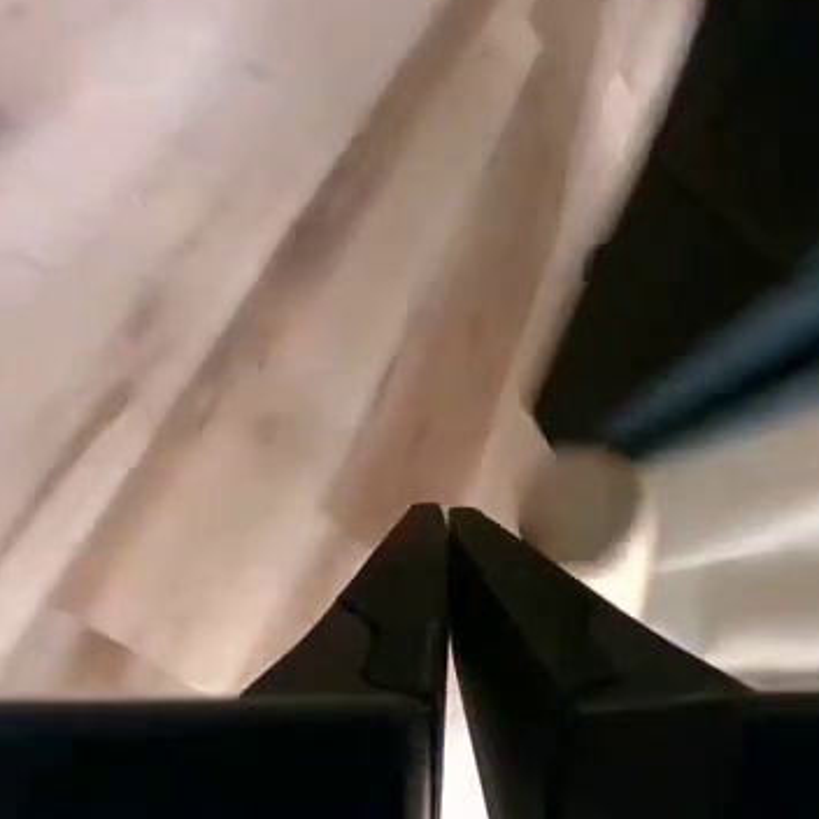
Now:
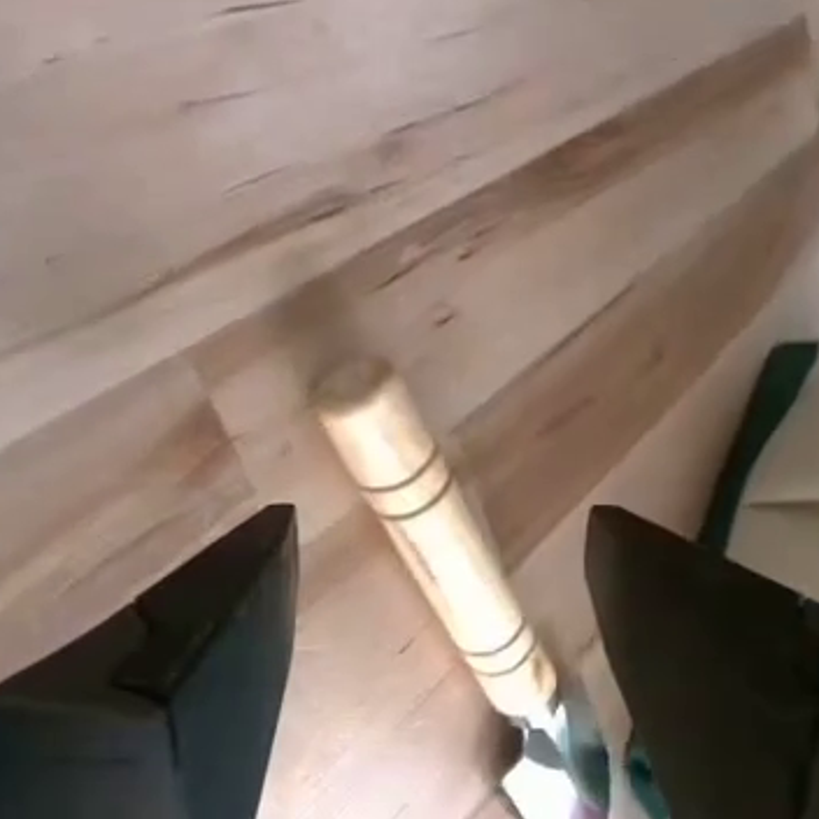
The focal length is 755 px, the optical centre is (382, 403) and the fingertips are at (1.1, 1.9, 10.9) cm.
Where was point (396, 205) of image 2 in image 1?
[173, 366]
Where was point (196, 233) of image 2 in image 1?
[4, 503]
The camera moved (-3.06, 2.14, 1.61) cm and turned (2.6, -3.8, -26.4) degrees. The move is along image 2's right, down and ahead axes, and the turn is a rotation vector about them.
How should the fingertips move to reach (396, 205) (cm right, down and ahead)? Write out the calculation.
Match in image 1: (173, 366)
Lens distortion: small
With the camera's turn undone = (173, 366) rotated by (-2.6, 3.8, 26.4) degrees = (255, 323)
Disparity in x = 255 - 396 = -141 px
Pixels from centre = 255 - 382 = -127 px
Depth = (focal length * move right - pixels from centre * move ahead) / disparity = (755 * (-3.06) - (-127) * 1.61) / (-141) = (-2310.3 - (-204.47)) / (-141) = -2105.83 / (-141) = 14.9 cm
Right of the camera = (x - centre x) * depth / focal length = (396 - 382) * 14.9 / 755 = 0.3 cm
Down from the camera = (y - centre y) * depth / focal length = (205 - 403) * 14.9 / 755 = -3.9 cm
Offset = (right, down, depth) - fingertips = (0.3, -3.9, 14.9) - (1.1, 1.9, 10.9) = (-0.8, -5.8, 4.0) cm
If I closed now, would that point be between the fingertips? no
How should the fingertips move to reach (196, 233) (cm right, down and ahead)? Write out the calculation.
Match in image 1: (4, 503)
Lens distortion: small
With the camera's turn undone = (4, 503) rotated by (-2.6, 3.8, 26.4) degrees = (50, 370)
Disparity in x = 50 - 196 = -146 px
Pixels from centre = 50 - 382 = -332 px
Depth = (focal length * move right - pixels from centre * move ahead) / disparity = (755 * (-3.06) - (-332) * 1.61) / (-146) = (-2310.3 - (-534.52)) / (-146) = -1775.78 / (-146) = 12.2 cm
Right of the camera = (x - centre x) * depth / focal length = (196 - 382) * 12.2 / 755 = -3.0 cm
Down from the camera = (y - centre y) * depth / focal length = (233 - 403) * 12.2 / 755 = -2.7 cm
Offset = (right, down, depth) - fingertips = (-3.0, -2.7, 12.2) - (1.1, 1.9, 10.9) = (-4.1, -4.6, 1.3) cm
If I closed now, would that point be between the fingertips? no
